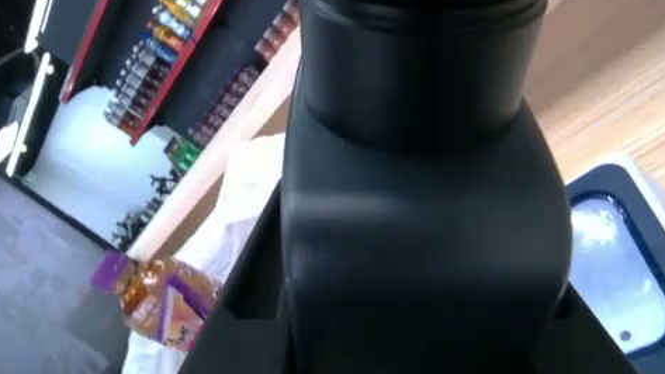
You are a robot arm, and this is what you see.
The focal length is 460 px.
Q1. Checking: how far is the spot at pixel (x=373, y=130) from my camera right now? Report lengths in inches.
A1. about 2.4 inches

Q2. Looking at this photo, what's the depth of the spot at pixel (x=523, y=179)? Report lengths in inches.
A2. about 2.4 inches

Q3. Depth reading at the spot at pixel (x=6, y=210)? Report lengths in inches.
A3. about 23.3 inches

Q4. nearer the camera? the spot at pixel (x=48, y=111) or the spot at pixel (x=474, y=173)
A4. the spot at pixel (x=474, y=173)

